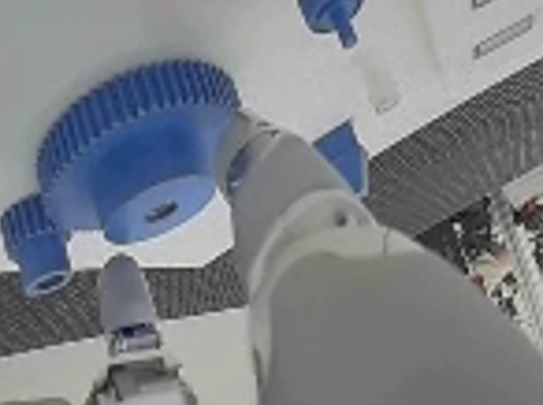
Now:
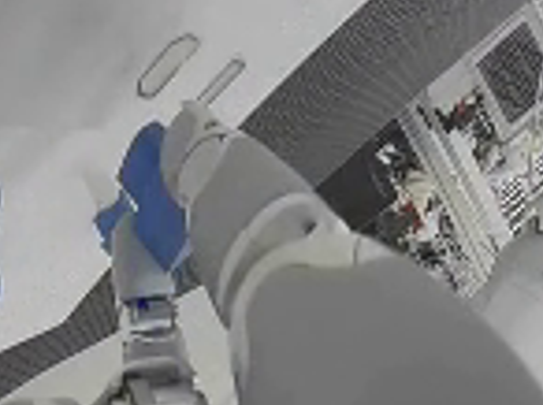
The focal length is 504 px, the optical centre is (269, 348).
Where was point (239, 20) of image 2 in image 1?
out of view
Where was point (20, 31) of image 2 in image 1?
out of view
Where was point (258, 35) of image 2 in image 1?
out of view
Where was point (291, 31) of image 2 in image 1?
out of view
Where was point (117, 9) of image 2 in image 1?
out of view
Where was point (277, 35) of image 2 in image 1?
out of view
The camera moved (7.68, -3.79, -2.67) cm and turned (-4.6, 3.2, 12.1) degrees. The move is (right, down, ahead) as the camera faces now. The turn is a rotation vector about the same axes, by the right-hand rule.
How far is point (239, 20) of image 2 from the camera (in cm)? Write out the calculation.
In image 1: out of view, so can't triangulate
Estimated depth ≈ 16.6 cm
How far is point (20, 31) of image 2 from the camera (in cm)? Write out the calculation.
In image 1: out of view, so can't triangulate
Estimated depth ≈ 10.1 cm
